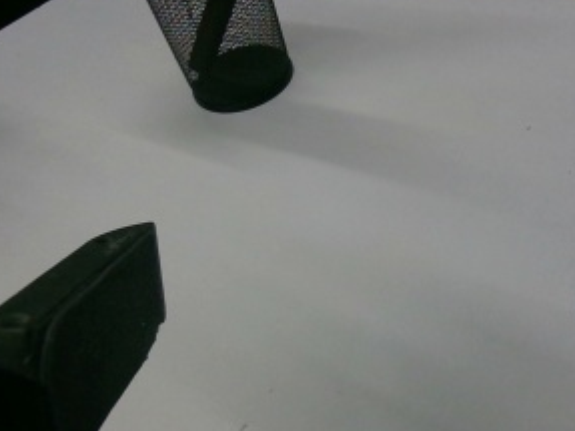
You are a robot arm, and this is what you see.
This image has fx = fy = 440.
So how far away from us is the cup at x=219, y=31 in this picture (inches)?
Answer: 11.2 in
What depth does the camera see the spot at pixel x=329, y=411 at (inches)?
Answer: 7.2 in
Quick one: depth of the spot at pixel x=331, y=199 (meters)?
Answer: 0.254 m
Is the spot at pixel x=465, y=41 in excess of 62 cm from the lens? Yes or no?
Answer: no
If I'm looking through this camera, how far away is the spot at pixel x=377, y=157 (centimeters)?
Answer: 26.6 cm
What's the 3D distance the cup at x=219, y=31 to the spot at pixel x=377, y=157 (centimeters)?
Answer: 13.1 cm
